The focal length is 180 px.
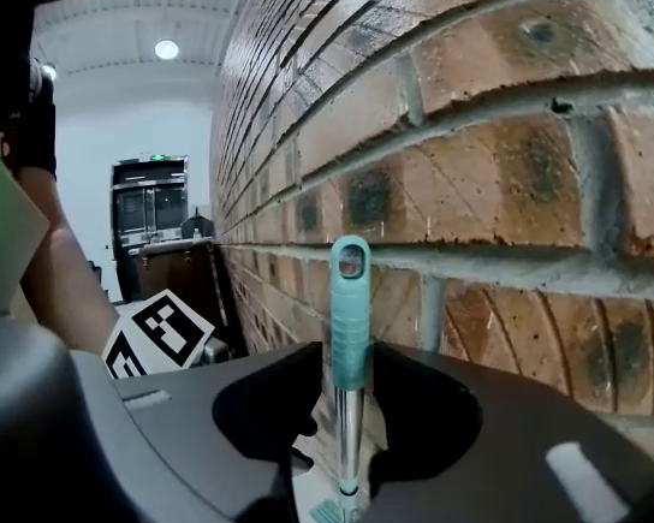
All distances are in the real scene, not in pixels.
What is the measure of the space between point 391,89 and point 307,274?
0.157 metres

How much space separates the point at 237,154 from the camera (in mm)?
429

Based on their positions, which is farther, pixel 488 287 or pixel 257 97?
pixel 257 97

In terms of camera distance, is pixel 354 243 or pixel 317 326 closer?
pixel 354 243

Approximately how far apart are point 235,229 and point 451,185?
604 millimetres

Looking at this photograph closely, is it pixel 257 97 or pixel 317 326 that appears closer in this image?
pixel 317 326

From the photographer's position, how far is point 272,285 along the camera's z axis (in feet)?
0.925

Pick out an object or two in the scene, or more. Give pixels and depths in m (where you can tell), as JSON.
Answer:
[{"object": "teal grip", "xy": [349, 311], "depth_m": 0.109}, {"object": "brick wall", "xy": [501, 194], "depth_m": 0.045}, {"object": "dark cabinet", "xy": [146, 211]}]

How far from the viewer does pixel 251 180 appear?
1.021 ft

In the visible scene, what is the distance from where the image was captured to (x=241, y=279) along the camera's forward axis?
1.929ft

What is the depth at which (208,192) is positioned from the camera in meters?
3.827

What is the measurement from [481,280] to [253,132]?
0.394m

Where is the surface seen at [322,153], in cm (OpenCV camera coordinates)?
(-0.5, -8.2, 12.5)

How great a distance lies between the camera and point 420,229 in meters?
0.076

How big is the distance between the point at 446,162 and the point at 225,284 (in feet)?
4.579

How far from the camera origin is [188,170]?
3.511 metres

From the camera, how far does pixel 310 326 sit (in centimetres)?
18.9

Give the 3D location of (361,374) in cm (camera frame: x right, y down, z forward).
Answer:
(2.1, 7.6, 10.9)
